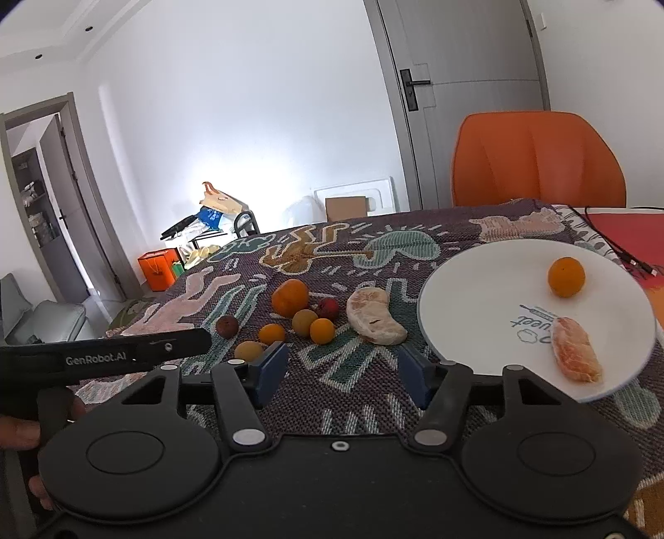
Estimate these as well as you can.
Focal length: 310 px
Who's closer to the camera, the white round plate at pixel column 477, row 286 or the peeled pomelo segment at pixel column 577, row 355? In this photo, of the white round plate at pixel column 477, row 286 and the peeled pomelo segment at pixel column 577, row 355, the one closer to the camera is the peeled pomelo segment.
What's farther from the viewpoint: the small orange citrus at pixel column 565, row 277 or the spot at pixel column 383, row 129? Of the small orange citrus at pixel column 565, row 277 and the spot at pixel column 383, row 129, the one sitting further away is the spot at pixel column 383, row 129.
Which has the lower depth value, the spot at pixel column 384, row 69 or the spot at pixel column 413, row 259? The spot at pixel column 384, row 69 and the spot at pixel column 413, row 259 differ in depth, and the closer of them is the spot at pixel column 413, row 259.
